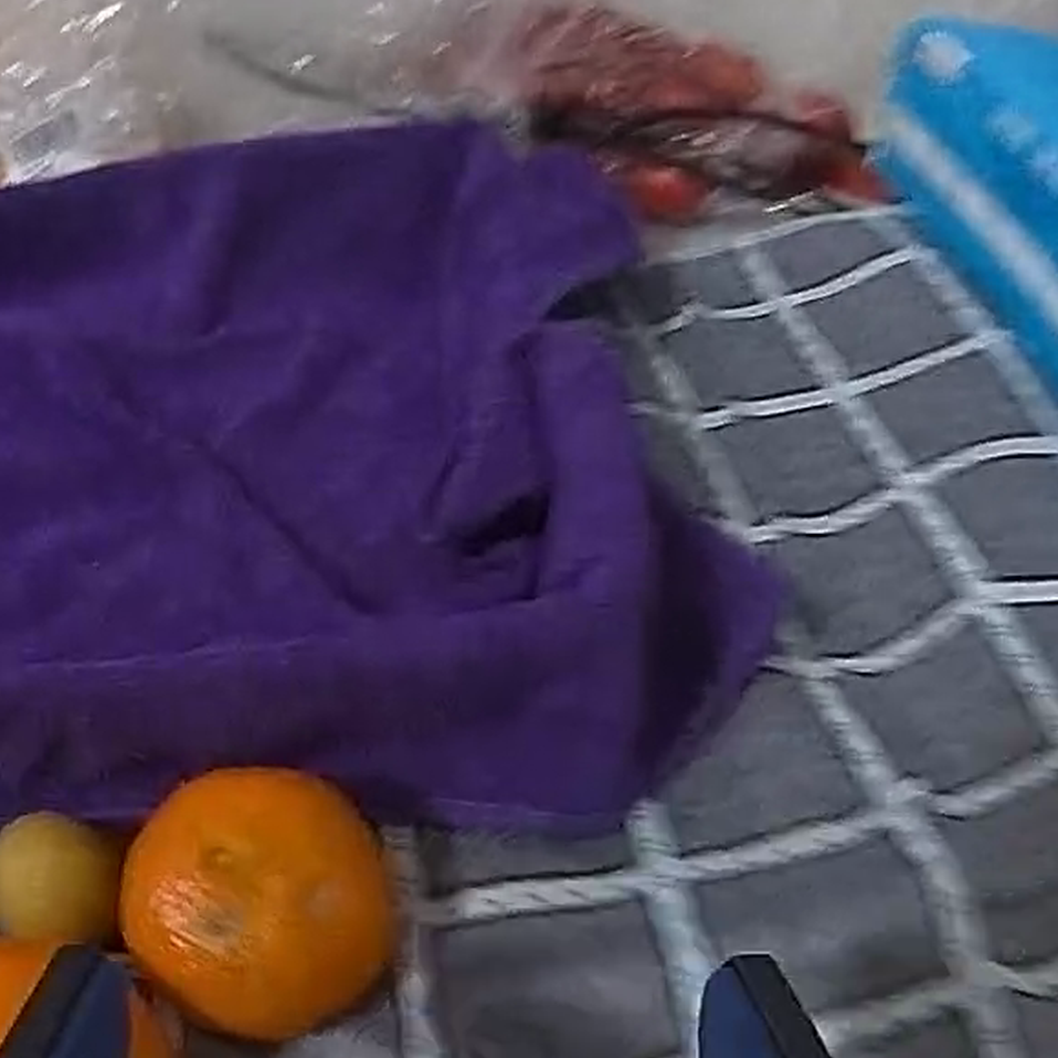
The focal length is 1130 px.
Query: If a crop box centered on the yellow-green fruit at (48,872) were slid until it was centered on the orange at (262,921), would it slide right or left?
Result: right
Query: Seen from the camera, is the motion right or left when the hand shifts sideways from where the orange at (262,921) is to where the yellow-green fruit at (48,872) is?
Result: left
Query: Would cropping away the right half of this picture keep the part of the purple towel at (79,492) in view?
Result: yes
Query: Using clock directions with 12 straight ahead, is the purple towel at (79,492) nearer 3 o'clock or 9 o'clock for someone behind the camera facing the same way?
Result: 9 o'clock
